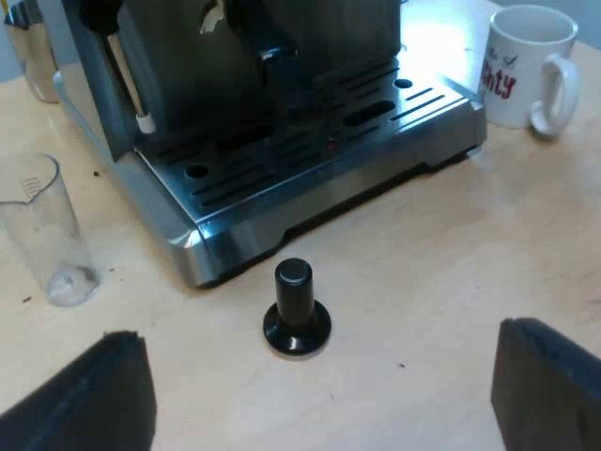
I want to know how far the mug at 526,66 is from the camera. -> ~0.534 m.
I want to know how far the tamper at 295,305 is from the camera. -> ~0.376 m.
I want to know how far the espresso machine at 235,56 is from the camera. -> ~0.480 m.
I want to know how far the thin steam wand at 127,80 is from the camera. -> ~0.427 m.
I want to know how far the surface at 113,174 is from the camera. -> ~0.499 m.
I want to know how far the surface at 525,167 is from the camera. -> ~0.541 m.
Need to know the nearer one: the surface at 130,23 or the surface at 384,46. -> The surface at 130,23.
